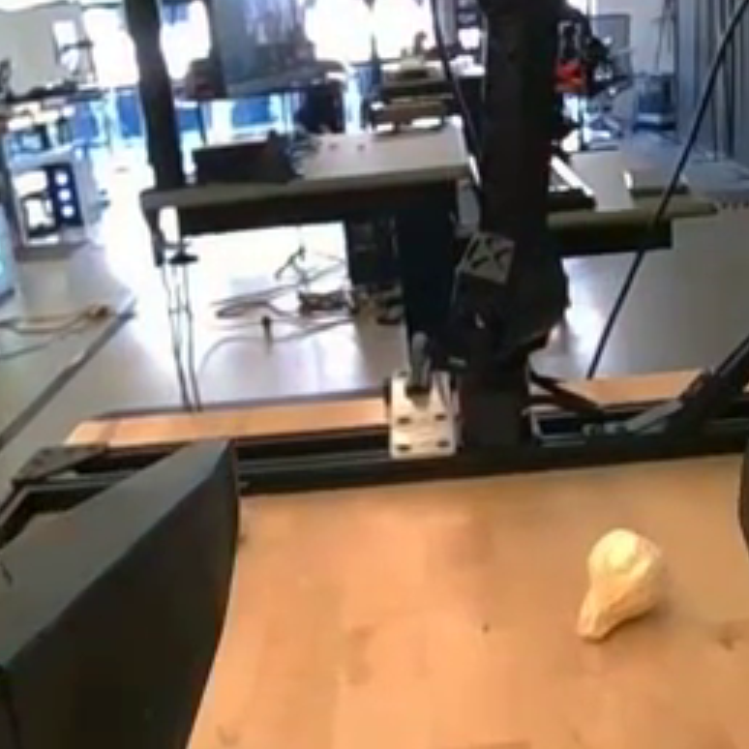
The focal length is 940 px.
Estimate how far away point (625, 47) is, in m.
5.15
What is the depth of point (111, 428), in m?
0.86
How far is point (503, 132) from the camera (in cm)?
63.7
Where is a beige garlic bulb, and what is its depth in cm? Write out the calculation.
Pixel: (622, 558)
Endpoints: (616, 629), (632, 532)
Apparent span = √((632 − 616)² + (629 − 532)²) = 98 px
Actual span ≈ 5.4 cm
Distance from the camera = focal length × actual span / apparent span = 940 × 5.4 / 98 = 51.8 cm
